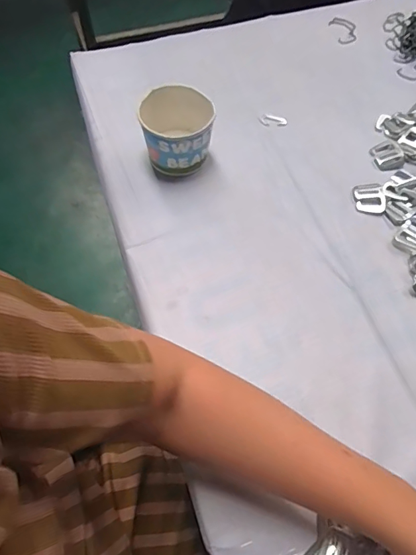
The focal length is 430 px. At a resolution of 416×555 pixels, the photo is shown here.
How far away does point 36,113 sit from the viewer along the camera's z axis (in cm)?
167.4

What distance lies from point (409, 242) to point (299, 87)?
0.310m

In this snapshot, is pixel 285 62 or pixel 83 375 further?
pixel 285 62

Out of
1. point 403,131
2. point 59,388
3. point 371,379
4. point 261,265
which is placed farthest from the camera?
point 403,131

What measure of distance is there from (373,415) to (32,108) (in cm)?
172.2

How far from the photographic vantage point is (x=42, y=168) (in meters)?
1.621

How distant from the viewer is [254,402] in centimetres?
32.0

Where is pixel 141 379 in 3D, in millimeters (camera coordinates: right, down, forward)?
(-43, 66, 274)

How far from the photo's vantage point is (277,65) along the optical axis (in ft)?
2.232

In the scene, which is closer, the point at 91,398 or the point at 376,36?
the point at 91,398

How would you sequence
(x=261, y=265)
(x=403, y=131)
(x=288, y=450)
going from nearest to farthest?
(x=288, y=450), (x=261, y=265), (x=403, y=131)

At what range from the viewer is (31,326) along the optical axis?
205 millimetres

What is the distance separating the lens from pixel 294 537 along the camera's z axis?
0.373 metres

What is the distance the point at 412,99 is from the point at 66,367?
643 mm

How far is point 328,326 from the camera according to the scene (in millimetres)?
467

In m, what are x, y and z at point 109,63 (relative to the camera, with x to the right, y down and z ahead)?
(-0.156, -0.339, 0.677)

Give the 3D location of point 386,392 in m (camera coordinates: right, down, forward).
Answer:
(0.180, 0.116, 0.432)

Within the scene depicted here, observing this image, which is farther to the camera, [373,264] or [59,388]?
[373,264]

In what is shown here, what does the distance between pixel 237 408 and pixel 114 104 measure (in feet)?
1.698

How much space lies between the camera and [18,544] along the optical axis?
232mm

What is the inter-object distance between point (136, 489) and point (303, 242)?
32.8 cm

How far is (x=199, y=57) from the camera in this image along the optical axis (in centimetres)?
67.9

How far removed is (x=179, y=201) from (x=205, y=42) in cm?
32.6
